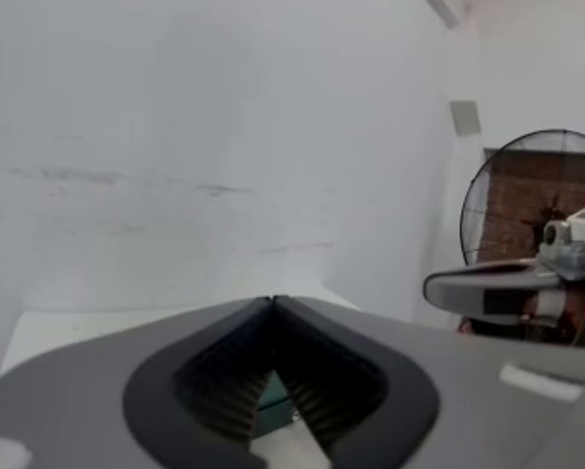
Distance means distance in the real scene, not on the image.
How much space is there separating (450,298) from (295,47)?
65.3 cm

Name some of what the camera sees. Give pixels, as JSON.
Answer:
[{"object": "green box", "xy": [268, 389]}]

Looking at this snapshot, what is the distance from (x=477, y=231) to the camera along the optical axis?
1442 millimetres

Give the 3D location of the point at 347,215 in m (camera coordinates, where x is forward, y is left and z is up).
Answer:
(0.840, -0.178, 0.058)

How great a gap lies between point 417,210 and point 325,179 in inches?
24.99

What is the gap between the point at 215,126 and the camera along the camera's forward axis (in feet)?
1.642

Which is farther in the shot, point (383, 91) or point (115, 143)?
point (383, 91)

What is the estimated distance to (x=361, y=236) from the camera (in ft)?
2.998

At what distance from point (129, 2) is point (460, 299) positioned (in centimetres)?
66.7

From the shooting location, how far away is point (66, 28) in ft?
0.857

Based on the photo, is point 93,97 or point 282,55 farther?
point 282,55

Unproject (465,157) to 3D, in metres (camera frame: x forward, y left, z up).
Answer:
(1.307, -0.997, 0.394)

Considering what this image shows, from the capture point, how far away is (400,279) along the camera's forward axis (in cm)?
119.3

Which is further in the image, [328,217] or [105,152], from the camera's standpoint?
[328,217]

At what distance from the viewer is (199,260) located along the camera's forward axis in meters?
0.570

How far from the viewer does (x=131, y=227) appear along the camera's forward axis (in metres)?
0.458

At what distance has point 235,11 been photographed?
43.8cm

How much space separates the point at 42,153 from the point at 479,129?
179.4 centimetres
